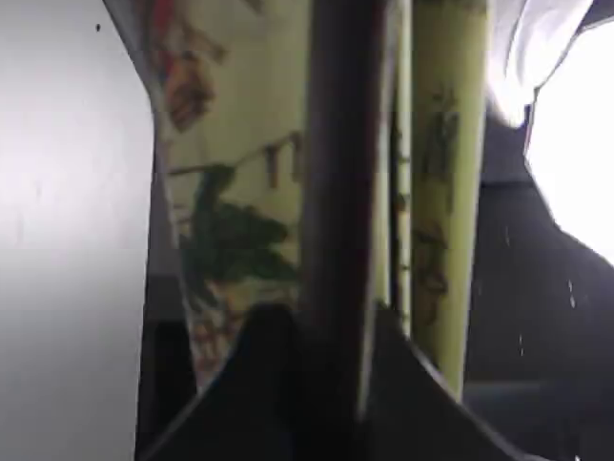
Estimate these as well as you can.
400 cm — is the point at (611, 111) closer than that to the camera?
Yes
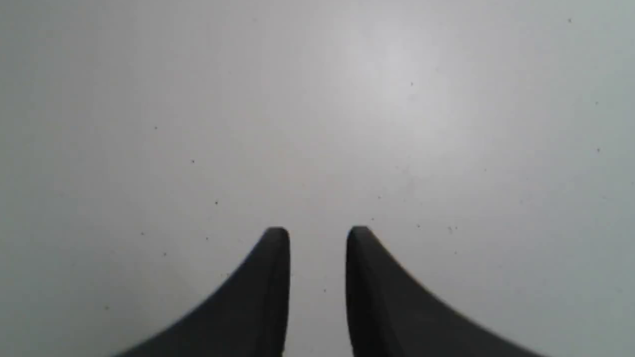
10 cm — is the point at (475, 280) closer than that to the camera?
No
